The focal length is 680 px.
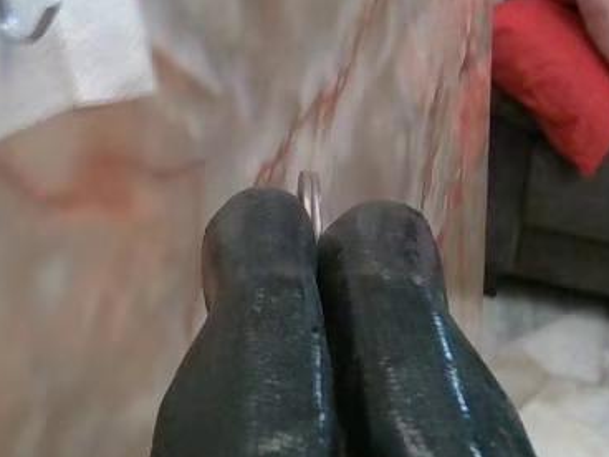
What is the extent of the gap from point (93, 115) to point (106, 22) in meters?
0.025

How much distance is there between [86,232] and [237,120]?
8.5 centimetres

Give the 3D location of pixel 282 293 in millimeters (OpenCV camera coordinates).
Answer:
(-2, 7, 72)

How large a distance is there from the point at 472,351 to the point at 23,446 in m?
0.136

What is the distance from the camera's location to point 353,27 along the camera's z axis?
1.112 ft

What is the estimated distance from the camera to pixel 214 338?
67 mm

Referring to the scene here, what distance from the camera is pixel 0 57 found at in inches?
5.64

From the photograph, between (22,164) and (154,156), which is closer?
(22,164)

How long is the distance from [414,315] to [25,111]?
0.389 ft

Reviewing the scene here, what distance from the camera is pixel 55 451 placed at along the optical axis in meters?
0.175

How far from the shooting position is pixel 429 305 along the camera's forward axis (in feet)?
0.239

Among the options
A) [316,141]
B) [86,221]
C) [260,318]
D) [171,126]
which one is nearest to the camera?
[260,318]

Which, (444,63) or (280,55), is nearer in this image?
(280,55)

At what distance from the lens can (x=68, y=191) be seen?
0.168m

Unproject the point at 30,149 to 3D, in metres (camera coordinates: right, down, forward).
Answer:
(-0.065, -0.019, 0.155)

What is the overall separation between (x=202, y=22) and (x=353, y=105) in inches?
5.80

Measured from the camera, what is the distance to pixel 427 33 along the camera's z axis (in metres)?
0.474

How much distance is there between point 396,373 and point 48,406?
13.6cm

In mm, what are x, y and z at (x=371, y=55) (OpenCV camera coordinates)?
(37, -96, 369)

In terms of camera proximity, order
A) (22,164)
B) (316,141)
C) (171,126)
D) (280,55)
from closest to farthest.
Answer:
(22,164) < (171,126) < (280,55) < (316,141)

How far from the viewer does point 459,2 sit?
554mm

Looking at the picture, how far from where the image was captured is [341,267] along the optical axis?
0.084 metres

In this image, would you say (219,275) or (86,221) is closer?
(219,275)
